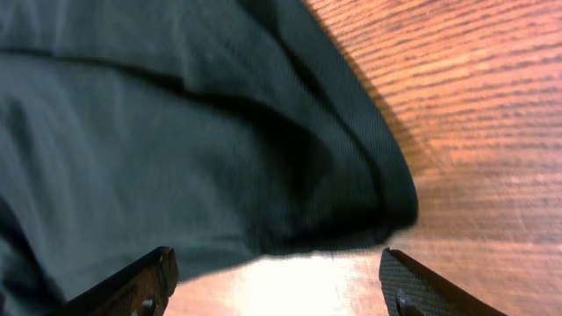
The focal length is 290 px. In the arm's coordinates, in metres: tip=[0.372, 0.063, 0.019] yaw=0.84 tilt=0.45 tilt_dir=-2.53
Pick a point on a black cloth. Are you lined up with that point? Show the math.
Black cloth: at (198, 141)
Where the gripper would land: (309, 217)
Gap right in the image ≈ -0.059 m
Gap up in the image ≈ 0.027 m
Image right, in the arm's axes = (cos(yaw), sin(yaw)) = (cos(0.84), sin(0.84)) = (0.667, 0.745)
Image up, in the arm's axes = (-sin(yaw), cos(yaw)) = (-0.745, 0.667)
Move = gap right × image right + gap up × image up = -0.059 × (0.667, 0.745) + 0.027 × (-0.745, 0.667) = (-0.059, -0.026) m
Target = tip + move = (0.372, 0.063) + (-0.059, -0.026) = (0.313, 0.037) m
Distance to move = √((-0.059)² + (-0.026)²) = 0.064 m
Lined up (within 0.02 m)? 0.064 ≥ 0.02, so no
